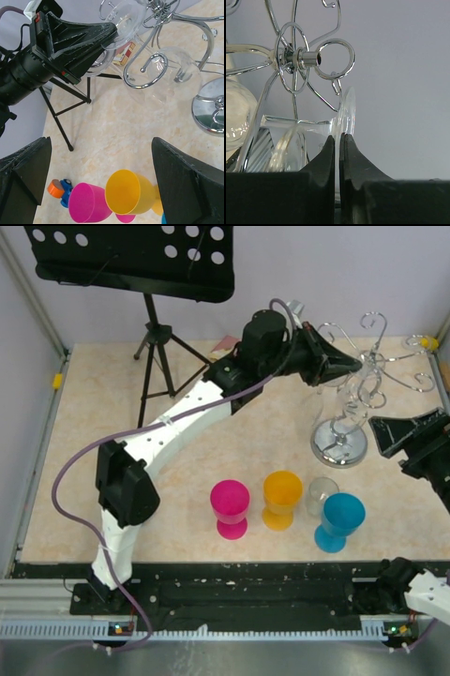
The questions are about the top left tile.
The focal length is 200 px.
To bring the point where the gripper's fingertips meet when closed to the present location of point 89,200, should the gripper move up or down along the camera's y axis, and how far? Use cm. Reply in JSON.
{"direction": "down", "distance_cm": 17.2}

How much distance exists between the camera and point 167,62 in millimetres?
279

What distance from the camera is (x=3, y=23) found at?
0.778 meters

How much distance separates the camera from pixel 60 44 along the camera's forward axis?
0.826 feet

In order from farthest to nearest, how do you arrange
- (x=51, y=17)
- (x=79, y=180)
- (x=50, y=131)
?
(x=50, y=131)
(x=79, y=180)
(x=51, y=17)

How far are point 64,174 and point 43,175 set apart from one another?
2.225 ft

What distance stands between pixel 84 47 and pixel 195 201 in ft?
0.679

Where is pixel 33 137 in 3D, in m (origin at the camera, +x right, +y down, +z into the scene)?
(-0.400, 0.129, 1.008)

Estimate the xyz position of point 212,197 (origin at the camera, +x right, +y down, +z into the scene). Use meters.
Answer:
(0.033, 0.028, 0.067)

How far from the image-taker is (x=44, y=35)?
0.267 m

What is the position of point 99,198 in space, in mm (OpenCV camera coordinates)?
(-28, 185, 428)

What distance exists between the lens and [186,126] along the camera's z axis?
52.6cm

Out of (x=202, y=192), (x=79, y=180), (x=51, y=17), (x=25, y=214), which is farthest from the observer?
(x=79, y=180)

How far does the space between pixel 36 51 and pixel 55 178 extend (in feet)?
2.169

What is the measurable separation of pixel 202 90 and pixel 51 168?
2.120ft

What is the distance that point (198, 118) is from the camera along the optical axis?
0.495 metres

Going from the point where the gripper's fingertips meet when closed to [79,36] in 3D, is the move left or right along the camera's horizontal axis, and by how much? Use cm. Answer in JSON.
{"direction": "left", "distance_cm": 3.2}

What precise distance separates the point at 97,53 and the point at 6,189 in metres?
0.206

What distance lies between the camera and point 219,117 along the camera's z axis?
0.464 m

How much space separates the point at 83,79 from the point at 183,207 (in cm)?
88.1

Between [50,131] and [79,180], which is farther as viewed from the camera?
[50,131]

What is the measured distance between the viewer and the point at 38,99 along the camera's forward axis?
108.9 centimetres

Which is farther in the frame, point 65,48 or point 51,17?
point 51,17

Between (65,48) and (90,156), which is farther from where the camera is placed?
(90,156)

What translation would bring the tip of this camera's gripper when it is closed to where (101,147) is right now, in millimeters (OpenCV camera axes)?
(-28, 101, 545)

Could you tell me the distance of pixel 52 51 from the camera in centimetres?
24.2

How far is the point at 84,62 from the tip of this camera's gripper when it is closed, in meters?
0.144
